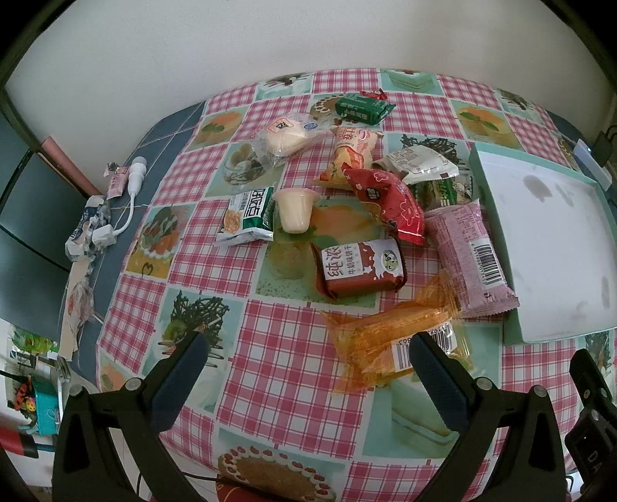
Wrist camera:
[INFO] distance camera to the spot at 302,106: 409mm
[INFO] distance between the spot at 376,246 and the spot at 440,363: 149mm
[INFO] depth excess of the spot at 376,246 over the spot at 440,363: 138mm
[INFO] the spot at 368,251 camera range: 211mm
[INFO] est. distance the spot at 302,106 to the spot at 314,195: 272mm
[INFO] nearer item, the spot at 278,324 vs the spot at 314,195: the spot at 278,324
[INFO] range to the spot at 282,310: 248mm
